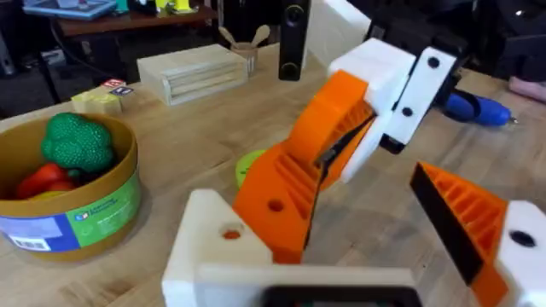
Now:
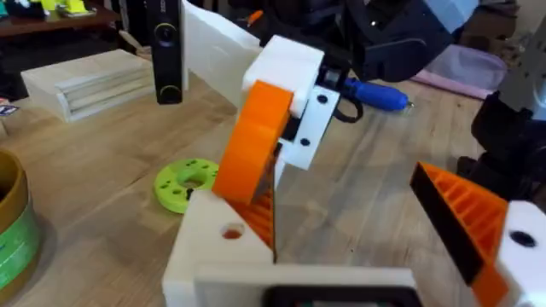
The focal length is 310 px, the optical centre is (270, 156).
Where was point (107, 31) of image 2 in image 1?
[203, 27]
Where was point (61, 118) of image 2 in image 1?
[164, 102]
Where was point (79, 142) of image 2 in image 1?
[176, 124]
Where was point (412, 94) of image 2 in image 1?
[517, 109]
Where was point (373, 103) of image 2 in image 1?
[465, 115]
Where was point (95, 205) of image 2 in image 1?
[183, 180]
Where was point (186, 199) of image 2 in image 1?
hidden
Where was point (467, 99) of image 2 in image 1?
out of view
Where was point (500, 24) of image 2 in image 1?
out of view
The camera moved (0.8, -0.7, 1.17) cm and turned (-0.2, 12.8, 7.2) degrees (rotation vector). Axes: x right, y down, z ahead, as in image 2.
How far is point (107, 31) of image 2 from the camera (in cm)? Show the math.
In image 1: (203, 27)
Lens distortion: small
With the camera's turn undone = (203, 27) rotated by (0.2, -12.8, -7.2) degrees = (108, 30)
Shift in x = 108 − 107 = 1 px, too small to triangulate
Estimated depth ≈ 319.9 cm
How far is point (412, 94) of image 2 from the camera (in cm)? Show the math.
In image 1: (517, 109)
Lens distortion: small
With the camera's turn undone = (517, 109) rotated by (0.2, -12.8, -7.2) degrees = (413, 91)
Shift in y = 91 − 94 = -3 px, too small to triangulate
Estimated depth ≈ 73.5 cm
